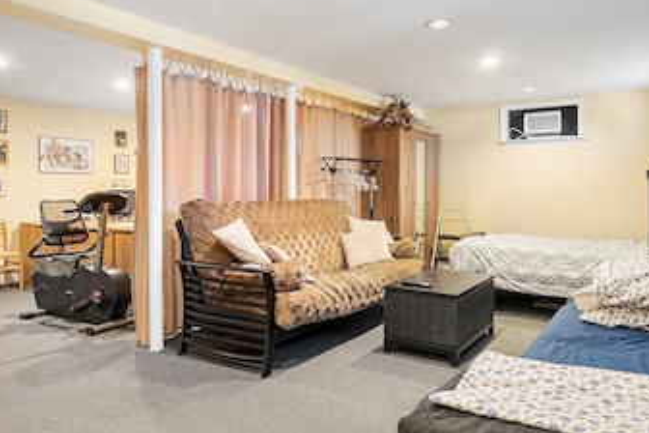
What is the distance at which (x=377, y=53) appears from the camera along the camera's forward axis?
4345 mm

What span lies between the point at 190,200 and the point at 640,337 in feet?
10.7

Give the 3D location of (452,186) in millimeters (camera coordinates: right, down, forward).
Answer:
(1875, -458, 7105)

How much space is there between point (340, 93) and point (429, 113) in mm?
2152

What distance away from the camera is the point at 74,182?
7160 mm

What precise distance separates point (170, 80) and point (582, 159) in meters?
4.96

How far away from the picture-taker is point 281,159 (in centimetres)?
503

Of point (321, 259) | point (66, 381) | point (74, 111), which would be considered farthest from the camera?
point (74, 111)

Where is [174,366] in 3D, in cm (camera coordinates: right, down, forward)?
(-101, 100, 355)

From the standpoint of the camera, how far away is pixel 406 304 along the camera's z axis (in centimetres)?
359

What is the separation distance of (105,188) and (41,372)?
4.49 m

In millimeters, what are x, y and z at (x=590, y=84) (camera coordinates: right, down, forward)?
(3013, -1510, 5383)

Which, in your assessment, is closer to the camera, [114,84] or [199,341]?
[199,341]

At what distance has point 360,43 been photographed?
4.06m

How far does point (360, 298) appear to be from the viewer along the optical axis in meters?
3.92

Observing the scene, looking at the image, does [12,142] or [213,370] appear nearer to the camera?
[213,370]

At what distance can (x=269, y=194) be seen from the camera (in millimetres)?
4921

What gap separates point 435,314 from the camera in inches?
137

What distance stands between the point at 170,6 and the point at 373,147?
3.41 m

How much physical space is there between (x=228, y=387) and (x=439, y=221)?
184 inches

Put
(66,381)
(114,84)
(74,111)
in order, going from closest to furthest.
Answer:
(66,381), (114,84), (74,111)

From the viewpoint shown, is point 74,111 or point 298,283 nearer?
point 298,283

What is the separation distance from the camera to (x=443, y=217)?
7.18 m
